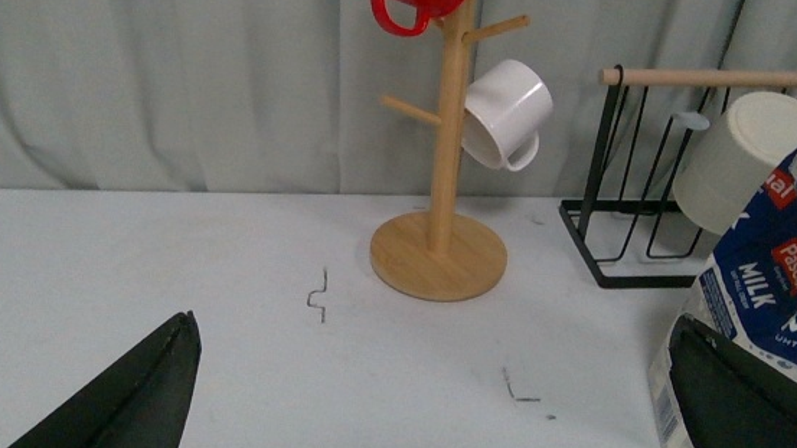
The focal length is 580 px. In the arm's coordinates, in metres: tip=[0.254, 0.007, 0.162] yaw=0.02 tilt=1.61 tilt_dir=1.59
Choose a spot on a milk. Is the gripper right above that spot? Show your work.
Milk: at (774, 291)
Spot straight below the gripper: below the image
Error right in the image ≈ 0.205 m
Error up in the image ≈ 0.160 m
Image right, in the arm's axes = (cos(yaw), sin(yaw)) = (cos(0.02), sin(0.02)) = (1.000, 0.020)
Image up, in the arm's axes = (-sin(yaw), cos(yaw)) = (-0.020, 1.000)
Move = error right × image right + error up × image up = 0.205 × (1.000, 0.020) + 0.160 × (-0.020, 1.000) = (0.202, 0.164) m
Target = tip + move = (0.254, 0.007) + (0.202, 0.164) = (0.456, 0.171) m
Length of the move = √(0.202² + 0.164²) = 0.260 m
Lined up (within 0.02 m)? 0.260 ≥ 0.02, so no
